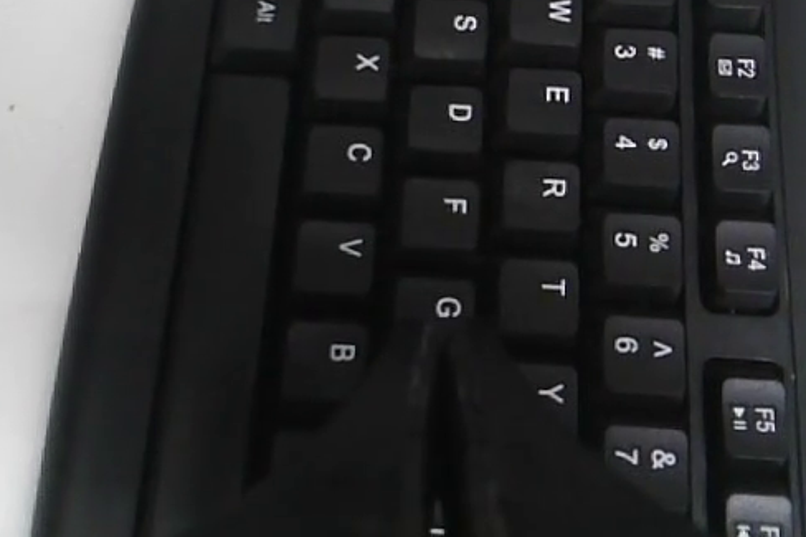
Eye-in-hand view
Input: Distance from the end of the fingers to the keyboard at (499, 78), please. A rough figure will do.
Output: 7cm.
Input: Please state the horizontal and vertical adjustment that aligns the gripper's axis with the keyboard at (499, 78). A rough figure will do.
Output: 1cm right, then 4cm up.
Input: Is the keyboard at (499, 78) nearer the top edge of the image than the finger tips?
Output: Yes.
